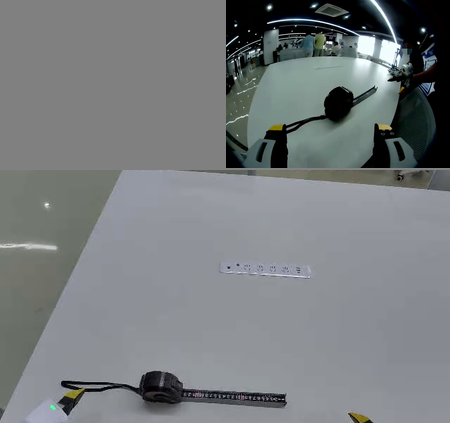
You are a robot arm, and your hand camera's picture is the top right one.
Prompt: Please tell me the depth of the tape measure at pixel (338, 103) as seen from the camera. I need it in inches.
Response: 7.2in

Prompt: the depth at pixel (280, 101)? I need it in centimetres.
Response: 22.3cm

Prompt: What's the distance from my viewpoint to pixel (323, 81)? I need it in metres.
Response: 0.378m

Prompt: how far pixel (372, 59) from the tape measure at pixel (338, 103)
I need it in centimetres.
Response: 551.5cm

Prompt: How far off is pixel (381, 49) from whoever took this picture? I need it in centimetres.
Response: 396.0cm

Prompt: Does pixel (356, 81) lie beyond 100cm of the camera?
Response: no

